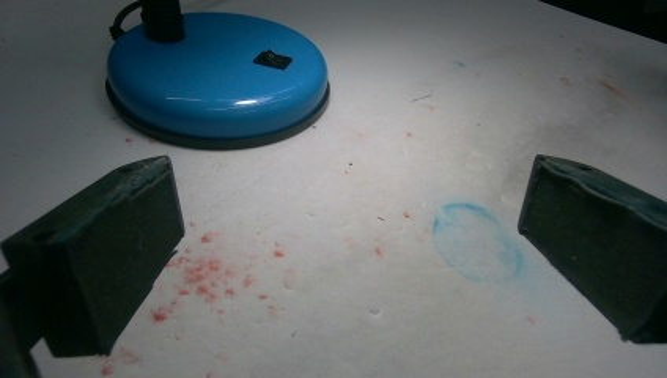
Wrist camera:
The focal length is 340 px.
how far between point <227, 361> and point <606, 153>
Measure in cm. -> 36.2
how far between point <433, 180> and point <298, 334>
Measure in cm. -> 15.9
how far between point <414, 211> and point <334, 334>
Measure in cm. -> 10.8
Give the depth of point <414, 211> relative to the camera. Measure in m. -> 0.256
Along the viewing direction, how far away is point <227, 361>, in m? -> 0.167
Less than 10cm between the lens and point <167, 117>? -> Nope.
